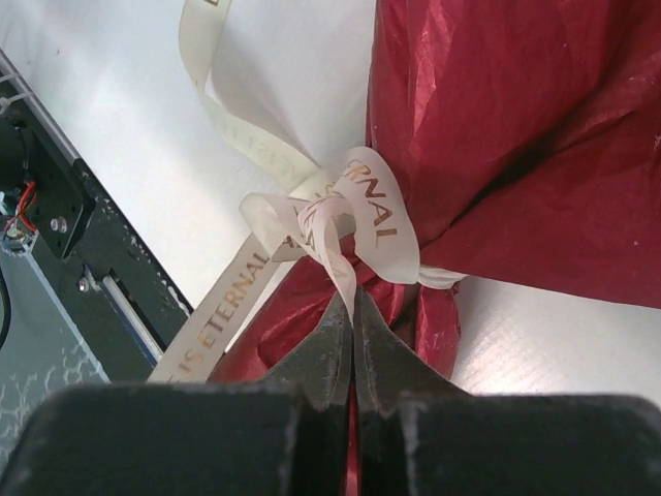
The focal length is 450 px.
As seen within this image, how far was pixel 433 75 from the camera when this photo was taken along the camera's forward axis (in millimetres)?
126

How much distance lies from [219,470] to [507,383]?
0.202 metres

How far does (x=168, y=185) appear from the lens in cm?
31.8

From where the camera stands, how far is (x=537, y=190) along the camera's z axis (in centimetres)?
13.9

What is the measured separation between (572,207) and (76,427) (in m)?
0.139

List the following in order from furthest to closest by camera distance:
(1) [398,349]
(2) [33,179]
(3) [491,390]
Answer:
(2) [33,179] > (3) [491,390] > (1) [398,349]

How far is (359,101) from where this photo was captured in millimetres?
229

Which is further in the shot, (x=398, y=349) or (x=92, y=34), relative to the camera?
(x=92, y=34)

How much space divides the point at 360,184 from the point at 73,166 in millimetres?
313

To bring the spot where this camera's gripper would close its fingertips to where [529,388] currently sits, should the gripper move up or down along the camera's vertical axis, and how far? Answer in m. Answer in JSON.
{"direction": "down", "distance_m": 0.047}

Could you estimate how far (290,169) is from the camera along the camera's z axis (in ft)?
0.838

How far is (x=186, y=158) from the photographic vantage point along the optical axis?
0.305 metres

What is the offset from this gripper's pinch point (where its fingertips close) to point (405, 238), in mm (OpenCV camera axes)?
(19, -20, 7)

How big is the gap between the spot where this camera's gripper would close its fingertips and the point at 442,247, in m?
0.037

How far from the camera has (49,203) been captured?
388mm

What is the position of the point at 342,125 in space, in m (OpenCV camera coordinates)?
(0.007, -0.065, 0.237)

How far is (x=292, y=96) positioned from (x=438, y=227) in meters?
0.138

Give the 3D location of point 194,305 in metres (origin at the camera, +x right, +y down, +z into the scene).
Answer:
(-0.094, 0.040, 0.317)

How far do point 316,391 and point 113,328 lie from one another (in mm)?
343

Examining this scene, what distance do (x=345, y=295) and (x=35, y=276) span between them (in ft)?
1.326

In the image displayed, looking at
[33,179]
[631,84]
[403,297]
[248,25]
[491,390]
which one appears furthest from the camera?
[33,179]

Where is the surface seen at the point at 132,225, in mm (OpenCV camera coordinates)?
(-149, -17, 345)

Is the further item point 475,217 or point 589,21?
point 475,217

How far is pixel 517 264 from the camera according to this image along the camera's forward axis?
141 mm

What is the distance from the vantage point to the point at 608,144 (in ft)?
0.439

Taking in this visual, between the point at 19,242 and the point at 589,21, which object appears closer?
the point at 589,21

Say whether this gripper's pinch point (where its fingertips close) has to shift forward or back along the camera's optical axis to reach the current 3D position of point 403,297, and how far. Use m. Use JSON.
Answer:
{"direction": "forward", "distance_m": 0.032}
